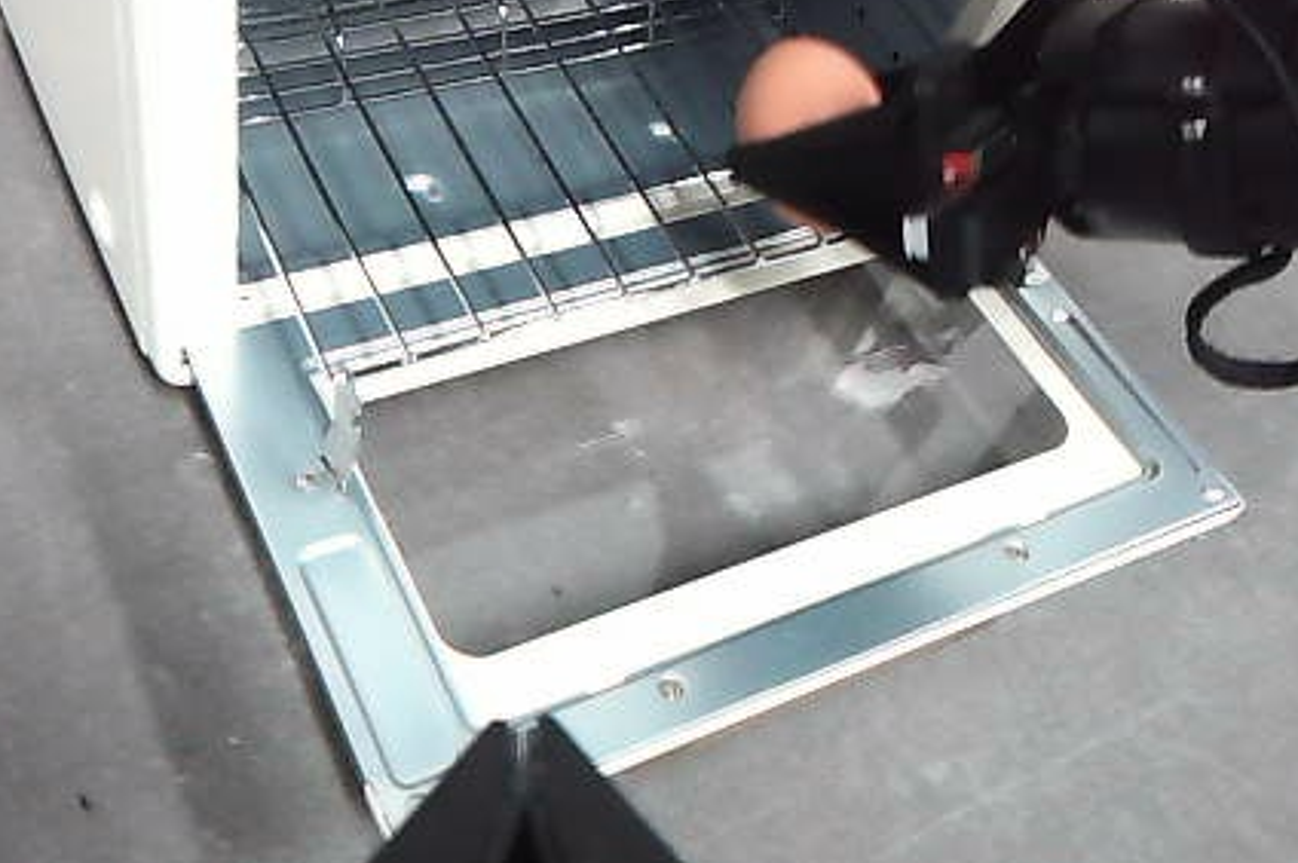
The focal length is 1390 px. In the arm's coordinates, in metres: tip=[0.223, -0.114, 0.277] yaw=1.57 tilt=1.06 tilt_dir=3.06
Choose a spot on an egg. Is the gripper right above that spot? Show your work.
Egg: pixel (809, 87)
Where the gripper would land: below the picture
Offset right in the picture ≈ 0.106 m
Offset up in the picture ≈ 0.294 m
Picture right, in the arm's axes = (cos(yaw), sin(yaw)) = (cos(1.57), sin(1.57)) = (0.001, 1.000)
Picture up, in the arm's axes = (-sin(yaw), cos(yaw)) = (-1.000, 0.001)
Move = offset right * picture right + offset up * picture up = 0.106 * (0.001, 1.000) + 0.294 * (-1.000, 0.001) = (-0.294, 0.106) m
Target = tip + move = (0.223, -0.114) + (-0.294, 0.106) = (-0.071, -0.008) m
Distance to move = sqrt((-0.294)^2 + 0.106^2) = 0.313 m
Lined up (within 0.02 m)? 0.313 >= 0.02, so no
